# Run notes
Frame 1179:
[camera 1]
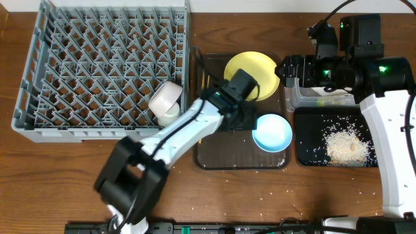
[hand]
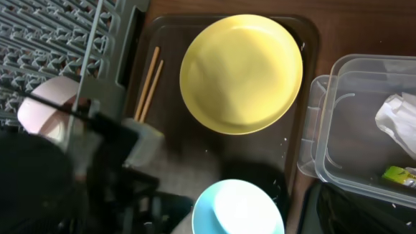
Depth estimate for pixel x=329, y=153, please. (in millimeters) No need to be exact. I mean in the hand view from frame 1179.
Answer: 318 mm
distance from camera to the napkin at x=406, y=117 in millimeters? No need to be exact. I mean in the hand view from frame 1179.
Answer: 280 mm
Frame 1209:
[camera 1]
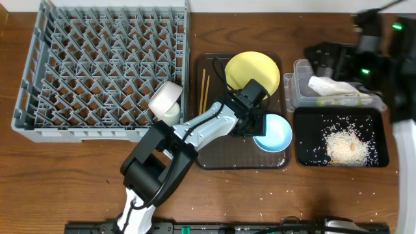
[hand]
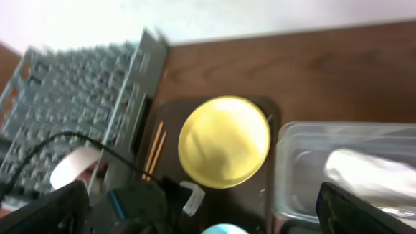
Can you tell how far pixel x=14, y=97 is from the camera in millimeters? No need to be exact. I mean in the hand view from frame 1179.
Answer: 517 mm
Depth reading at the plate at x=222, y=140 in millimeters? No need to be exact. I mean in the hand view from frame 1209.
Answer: 481 mm
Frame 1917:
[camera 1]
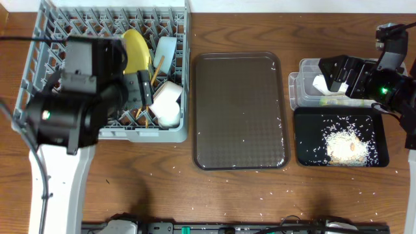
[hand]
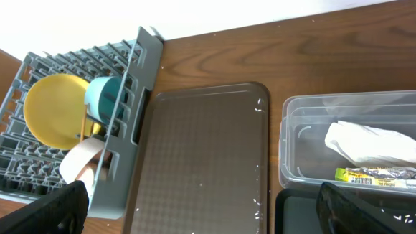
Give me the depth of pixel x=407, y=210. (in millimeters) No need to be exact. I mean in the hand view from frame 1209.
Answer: 314 mm
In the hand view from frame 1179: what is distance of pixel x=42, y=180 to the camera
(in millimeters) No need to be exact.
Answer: 129 mm
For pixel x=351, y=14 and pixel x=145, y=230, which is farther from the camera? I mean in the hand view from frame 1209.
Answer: pixel x=351, y=14
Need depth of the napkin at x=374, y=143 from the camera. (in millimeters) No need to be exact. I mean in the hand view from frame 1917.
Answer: 374 mm
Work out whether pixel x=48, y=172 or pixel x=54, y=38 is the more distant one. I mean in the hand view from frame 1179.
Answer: pixel x=54, y=38
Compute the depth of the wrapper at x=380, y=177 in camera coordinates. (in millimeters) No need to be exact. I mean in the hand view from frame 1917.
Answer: 346 mm
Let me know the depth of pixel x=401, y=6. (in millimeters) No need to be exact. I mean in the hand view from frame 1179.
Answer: 319 mm
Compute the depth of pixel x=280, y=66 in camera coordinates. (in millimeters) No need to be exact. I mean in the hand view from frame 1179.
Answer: 354 mm
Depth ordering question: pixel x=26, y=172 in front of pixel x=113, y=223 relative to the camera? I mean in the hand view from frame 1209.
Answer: no
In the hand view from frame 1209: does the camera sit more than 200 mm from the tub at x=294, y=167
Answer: yes
